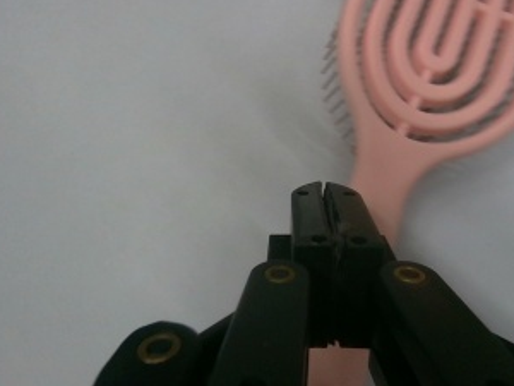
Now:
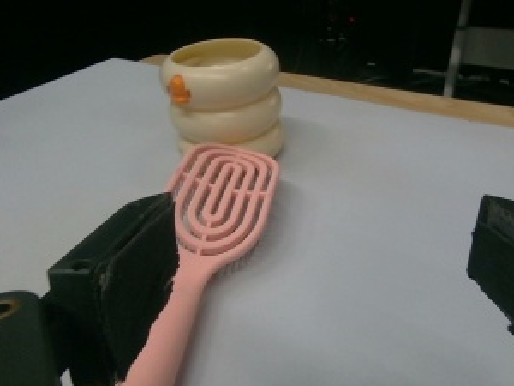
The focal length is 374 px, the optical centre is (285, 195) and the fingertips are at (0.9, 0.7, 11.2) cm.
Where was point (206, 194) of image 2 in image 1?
[425, 6]
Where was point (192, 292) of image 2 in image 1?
[390, 206]
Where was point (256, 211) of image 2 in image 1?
out of view
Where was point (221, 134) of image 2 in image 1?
out of view
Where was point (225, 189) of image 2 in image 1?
[460, 0]
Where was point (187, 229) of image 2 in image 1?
[383, 74]
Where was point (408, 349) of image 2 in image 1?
out of view
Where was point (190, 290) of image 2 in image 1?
[388, 204]
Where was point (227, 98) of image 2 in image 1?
out of view
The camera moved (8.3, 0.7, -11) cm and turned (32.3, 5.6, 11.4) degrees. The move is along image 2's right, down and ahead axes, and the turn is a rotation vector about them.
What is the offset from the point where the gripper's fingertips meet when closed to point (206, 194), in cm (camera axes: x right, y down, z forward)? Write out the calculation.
Same point in image 1: (425, 6)
Lens distortion: small
With the camera's turn undone = (425, 6) rotated by (-32.3, -5.6, -11.4) degrees = (356, 215)
Disparity in x = 356 - 206 = 150 px
Pixels from centre = 356 - 285 = 71 px
Depth = (focal length * move right - pixels from centre * move ahead) / disparity = (374 * 8.3 - 71 * (-11)) / 150 = (3104.2 - (-781)) / 150 = 3885.2 / 150 = 25.9 cm
Right of the camera = (x - centre x) * depth / focal length = (206 - 285) * 25.9 / 374 = -5.5 cm
Down from the camera = (y - centre y) * depth / focal length = (194 - 195) * 25.9 / 374 = -0.1 cm
Offset = (right, down, depth) - fingertips = (-5.5, -0.1, 25.9) - (0.9, 0.7, 11.2) = (-6.4, -0.8, 14.7) cm
If I closed now, would that point be between the fingertips? no
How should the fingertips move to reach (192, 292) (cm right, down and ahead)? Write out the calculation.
Same point in image 1: (390, 206)
Lens distortion: small
With the camera's turn undone = (390, 206) rotated by (-32.3, -5.6, -11.4) degrees = (390, 419)
Disparity in x = 390 - 192 = 198 px
Pixels from centre = 390 - 285 = 105 px
Depth = (focal length * move right - pixels from centre * move ahead) / disparity = (374 * 8.3 - 105 * (-11)) / 198 = (3104.2 - (-1155)) / 198 = 4259.2 / 198 = 21.5 cm
Right of the camera = (x - centre x) * depth / focal length = (192 - 285) * 21.5 / 374 = -5.3 cm
Down from the camera = (y - centre y) * depth / focal length = (292 - 195) * 21.5 / 374 = 5.6 cm
Offset = (right, down, depth) - fingertips = (-5.3, 5.6, 21.5) - (0.9, 0.7, 11.2) = (-6.2, 4.9, 10.3) cm
If I closed now, would that point be between the fingertips? no
